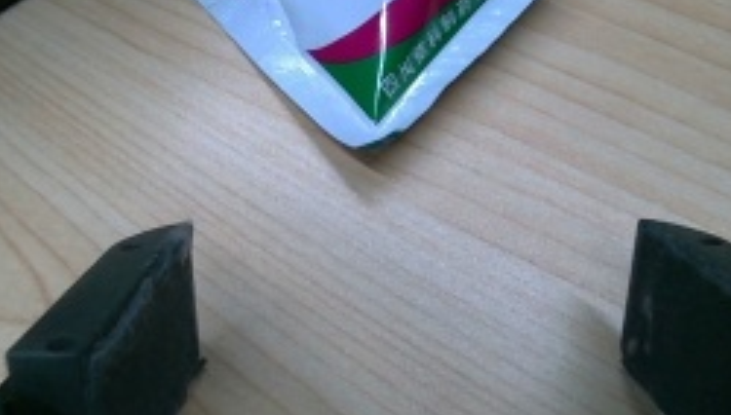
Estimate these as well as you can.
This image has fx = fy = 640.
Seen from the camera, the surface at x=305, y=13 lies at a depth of 136 millimetres.
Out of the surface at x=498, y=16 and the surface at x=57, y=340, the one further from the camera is the surface at x=498, y=16.
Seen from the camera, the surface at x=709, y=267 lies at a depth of 74 millimetres.
